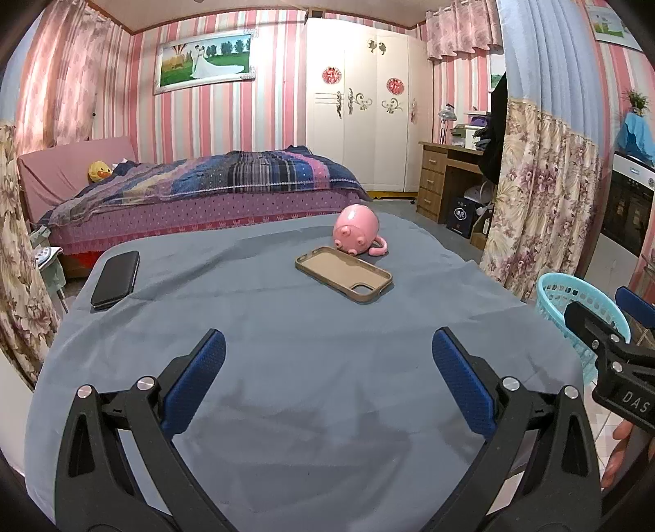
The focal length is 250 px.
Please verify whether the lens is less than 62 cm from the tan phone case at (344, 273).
yes
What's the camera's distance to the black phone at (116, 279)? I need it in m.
0.311 m
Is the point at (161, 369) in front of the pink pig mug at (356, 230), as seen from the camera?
yes
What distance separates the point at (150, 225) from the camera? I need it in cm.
109.9 cm
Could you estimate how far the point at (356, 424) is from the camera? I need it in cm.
17.7 cm
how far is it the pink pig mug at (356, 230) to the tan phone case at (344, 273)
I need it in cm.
8.0 cm
